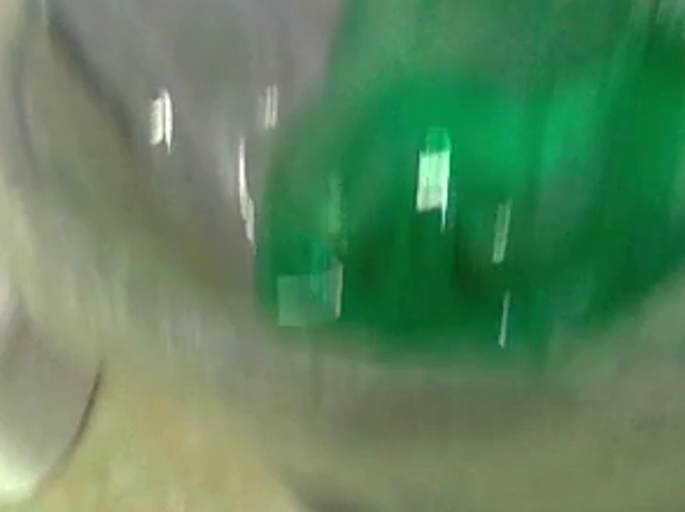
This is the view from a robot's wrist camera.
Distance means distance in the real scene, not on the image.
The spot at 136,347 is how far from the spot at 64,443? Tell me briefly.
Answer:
roughly 34.3 cm
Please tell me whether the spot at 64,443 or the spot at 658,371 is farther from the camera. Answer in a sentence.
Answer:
That would be the spot at 64,443.
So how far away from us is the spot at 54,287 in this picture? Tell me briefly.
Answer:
Maybe 17.8 cm.
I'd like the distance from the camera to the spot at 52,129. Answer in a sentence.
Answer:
The camera is 21.0 cm from the spot at 52,129.
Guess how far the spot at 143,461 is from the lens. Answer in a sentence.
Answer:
The spot at 143,461 sits about 47.4 cm away.
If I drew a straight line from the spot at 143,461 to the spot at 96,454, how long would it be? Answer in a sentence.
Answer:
It comes to 3.0 cm.
